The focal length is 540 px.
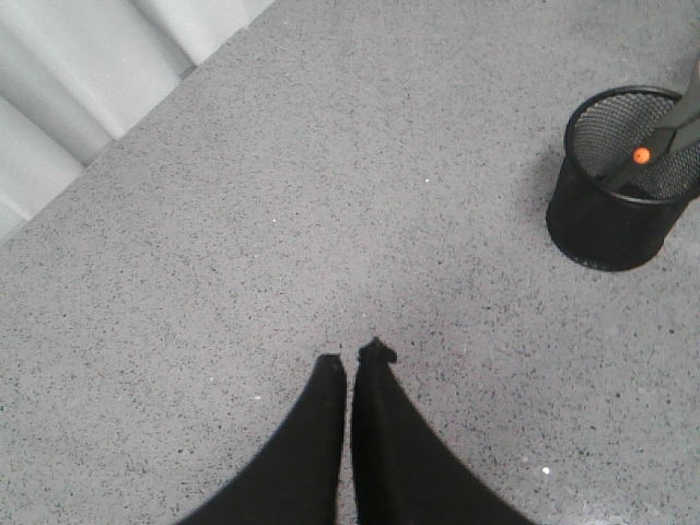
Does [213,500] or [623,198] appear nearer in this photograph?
[213,500]

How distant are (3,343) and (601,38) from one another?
0.576 metres

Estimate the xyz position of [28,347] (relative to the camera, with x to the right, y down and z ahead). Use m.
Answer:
(-0.258, 0.085, 0.437)

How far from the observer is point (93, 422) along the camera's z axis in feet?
1.310

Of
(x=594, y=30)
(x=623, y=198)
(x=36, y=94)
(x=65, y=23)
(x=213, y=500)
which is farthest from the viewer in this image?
(x=594, y=30)

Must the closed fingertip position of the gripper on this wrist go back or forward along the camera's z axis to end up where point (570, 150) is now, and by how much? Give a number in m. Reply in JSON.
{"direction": "forward", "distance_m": 0.221}

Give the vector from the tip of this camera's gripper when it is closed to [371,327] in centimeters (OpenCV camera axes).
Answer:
(1.6, 3.1, 28.4)

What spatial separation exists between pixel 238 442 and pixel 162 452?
5.5 centimetres

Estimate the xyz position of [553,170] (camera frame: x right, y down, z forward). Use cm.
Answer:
(16.4, -5.7, 43.8)

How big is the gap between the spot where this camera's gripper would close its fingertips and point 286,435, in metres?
0.037

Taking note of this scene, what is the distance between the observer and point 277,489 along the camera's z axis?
6.7 cm

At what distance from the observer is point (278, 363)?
0.398 metres

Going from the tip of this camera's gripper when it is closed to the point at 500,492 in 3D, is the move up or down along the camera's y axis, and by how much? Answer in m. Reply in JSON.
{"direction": "down", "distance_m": 0.123}

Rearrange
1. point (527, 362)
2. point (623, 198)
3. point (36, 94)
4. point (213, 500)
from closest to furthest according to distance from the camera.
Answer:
point (213, 500) < point (623, 198) < point (527, 362) < point (36, 94)

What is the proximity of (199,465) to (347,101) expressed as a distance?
0.330 metres

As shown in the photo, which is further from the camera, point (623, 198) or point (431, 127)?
point (431, 127)

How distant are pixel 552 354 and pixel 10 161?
448 millimetres

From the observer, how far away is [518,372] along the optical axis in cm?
36.9

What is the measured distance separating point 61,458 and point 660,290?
0.440 meters

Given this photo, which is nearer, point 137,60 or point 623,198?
point 623,198

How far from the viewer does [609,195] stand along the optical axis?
319 millimetres

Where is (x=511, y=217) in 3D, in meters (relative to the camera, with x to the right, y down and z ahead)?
(0.126, -0.019, 0.424)

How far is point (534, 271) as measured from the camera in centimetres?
40.0

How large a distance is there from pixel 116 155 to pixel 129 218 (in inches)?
2.98

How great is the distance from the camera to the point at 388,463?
7.4cm

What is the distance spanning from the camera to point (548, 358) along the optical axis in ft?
1.215

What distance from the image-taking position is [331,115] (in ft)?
1.645
